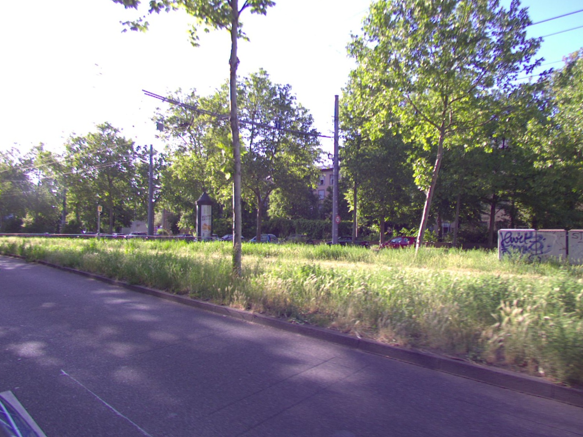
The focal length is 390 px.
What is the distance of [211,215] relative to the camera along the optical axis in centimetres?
3817

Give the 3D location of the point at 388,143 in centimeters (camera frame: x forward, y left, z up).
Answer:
(2890, -735, 552)

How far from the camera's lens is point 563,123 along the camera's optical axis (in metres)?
19.0

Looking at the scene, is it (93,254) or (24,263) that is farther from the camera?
(24,263)

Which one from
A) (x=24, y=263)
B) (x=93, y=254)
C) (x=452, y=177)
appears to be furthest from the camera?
(x=452, y=177)

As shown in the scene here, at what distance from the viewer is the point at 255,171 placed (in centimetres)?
3334

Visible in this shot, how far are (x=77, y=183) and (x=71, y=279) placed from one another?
60.3 metres

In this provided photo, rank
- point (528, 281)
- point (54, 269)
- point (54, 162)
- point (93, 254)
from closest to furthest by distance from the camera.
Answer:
point (528, 281) < point (54, 269) < point (93, 254) < point (54, 162)

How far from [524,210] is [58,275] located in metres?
39.2

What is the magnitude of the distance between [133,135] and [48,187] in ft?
98.2

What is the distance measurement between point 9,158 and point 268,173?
67.2 metres

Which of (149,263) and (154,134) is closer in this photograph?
(149,263)

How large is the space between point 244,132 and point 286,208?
218ft

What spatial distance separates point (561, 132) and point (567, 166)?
2.71 meters

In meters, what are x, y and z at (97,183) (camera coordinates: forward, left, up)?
(55.44, 26.95, 4.73)

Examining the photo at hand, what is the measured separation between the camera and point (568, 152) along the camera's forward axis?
857 inches

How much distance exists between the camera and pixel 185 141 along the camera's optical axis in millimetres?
39745

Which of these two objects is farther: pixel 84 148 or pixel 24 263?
pixel 84 148

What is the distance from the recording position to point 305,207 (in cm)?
7554

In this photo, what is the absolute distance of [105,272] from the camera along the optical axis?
10.4m

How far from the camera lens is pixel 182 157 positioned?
41170 millimetres

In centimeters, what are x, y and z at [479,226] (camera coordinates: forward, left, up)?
(3755, -1883, -74)

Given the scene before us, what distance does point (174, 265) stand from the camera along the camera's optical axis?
8.64 meters
